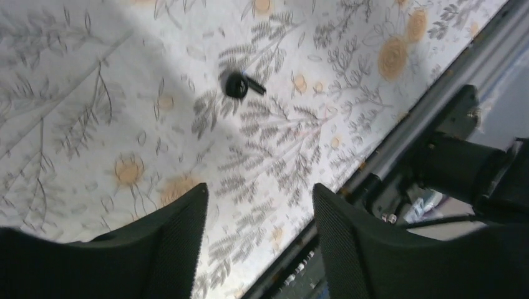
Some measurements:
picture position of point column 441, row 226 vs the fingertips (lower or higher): lower
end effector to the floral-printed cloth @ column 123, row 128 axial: 3 cm
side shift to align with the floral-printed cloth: left: 8 cm
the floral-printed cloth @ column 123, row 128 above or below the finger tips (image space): above
